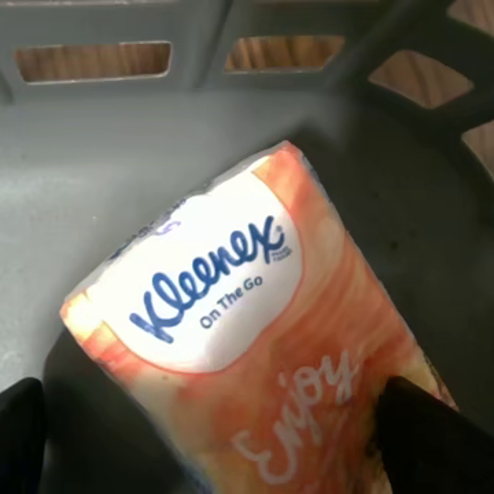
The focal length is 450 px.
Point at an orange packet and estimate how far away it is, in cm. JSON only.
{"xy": [235, 317], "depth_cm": 7.8}
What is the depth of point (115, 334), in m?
0.07
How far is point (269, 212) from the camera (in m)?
0.08
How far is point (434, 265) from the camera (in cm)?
11.0
